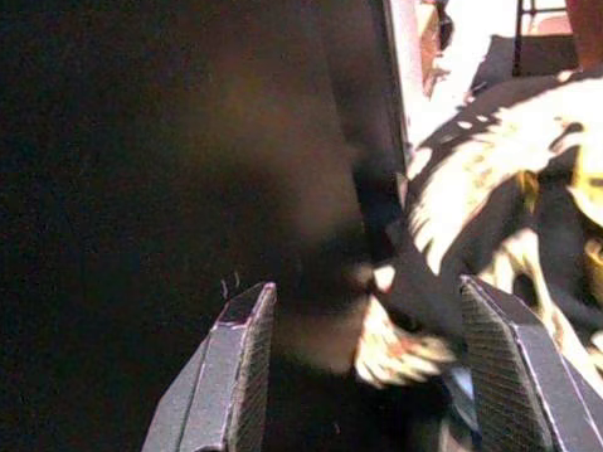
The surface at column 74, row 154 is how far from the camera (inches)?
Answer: Roughly 4.8 in from the viewpoint.
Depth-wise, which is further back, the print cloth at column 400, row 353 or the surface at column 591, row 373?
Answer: The farther one is the print cloth at column 400, row 353.
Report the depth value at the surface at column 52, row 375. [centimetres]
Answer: I'd say 11.7 cm.
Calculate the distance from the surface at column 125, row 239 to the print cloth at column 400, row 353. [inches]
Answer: Somewhere around 8.0 in.
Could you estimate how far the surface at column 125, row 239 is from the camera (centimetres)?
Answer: 13.6 cm or so.
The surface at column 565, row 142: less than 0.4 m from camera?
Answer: Yes
